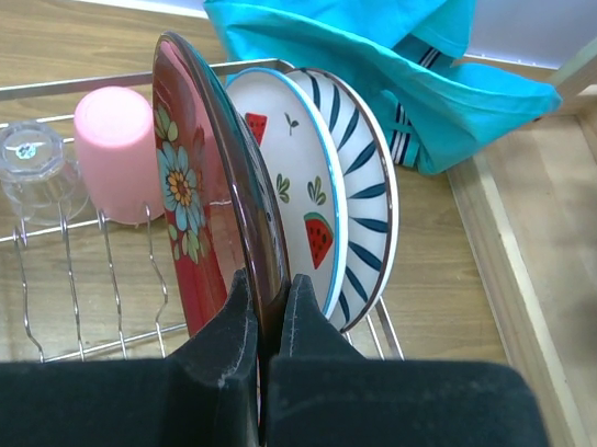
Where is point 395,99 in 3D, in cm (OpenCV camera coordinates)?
(11.3, -14.5, 50.4)

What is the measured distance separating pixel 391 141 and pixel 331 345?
412 mm

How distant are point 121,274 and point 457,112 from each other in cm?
32.4

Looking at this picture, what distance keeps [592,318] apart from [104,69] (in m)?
0.603

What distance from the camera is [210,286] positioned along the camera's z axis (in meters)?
0.196

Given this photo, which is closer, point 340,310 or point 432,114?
point 340,310

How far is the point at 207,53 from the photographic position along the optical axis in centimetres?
49.5

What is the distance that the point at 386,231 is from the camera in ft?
0.863

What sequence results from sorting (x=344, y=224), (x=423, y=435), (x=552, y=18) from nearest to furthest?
(x=423, y=435), (x=344, y=224), (x=552, y=18)

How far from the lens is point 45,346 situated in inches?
14.13

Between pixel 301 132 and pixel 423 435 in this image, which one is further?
pixel 301 132

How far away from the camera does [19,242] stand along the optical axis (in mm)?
382

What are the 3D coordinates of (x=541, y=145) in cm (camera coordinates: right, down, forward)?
(31.3, -10.1, 55.3)

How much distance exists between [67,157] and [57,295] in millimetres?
128

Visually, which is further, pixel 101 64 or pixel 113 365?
pixel 101 64

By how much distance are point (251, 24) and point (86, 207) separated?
227 millimetres

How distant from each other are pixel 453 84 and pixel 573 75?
206mm

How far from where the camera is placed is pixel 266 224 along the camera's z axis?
11.5 cm

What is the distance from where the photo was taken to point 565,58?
613 mm

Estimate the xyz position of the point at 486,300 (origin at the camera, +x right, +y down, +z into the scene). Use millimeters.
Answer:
(203, 84, 463)

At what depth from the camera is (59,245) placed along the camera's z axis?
15.30 inches

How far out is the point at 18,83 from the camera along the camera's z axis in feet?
1.420

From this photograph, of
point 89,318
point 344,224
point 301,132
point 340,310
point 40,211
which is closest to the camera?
point 344,224
